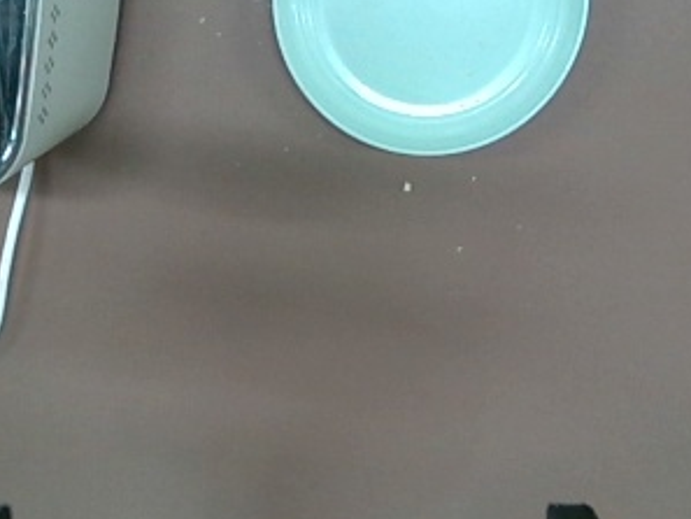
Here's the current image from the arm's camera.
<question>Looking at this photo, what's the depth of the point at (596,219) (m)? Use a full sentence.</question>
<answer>Measured from the camera, the point at (596,219) is 0.631 meters away.</answer>
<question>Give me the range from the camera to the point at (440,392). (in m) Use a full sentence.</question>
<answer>Seen from the camera, the point at (440,392) lies at a depth of 0.677 meters.</answer>
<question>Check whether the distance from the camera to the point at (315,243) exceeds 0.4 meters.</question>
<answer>yes</answer>
